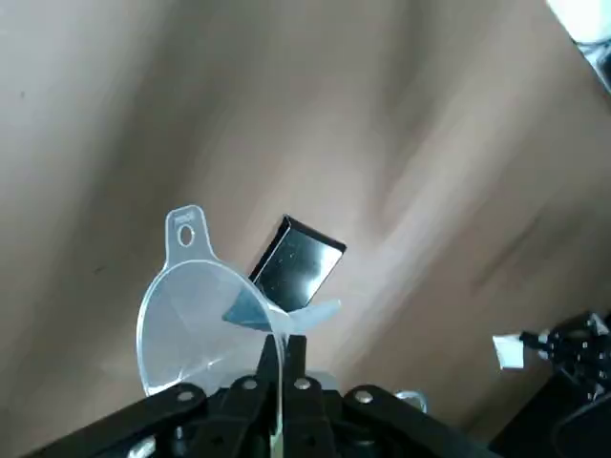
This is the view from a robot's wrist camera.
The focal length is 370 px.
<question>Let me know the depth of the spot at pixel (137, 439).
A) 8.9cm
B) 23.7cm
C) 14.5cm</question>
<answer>A</answer>
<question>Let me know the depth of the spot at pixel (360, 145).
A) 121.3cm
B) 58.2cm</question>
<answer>B</answer>
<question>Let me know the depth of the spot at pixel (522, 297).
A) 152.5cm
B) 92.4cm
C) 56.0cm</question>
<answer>B</answer>
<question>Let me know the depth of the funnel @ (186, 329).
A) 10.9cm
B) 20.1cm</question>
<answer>B</answer>
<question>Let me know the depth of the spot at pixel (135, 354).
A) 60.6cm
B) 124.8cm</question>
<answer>A</answer>
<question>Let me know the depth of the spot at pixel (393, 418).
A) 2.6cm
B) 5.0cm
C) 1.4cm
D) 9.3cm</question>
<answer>D</answer>
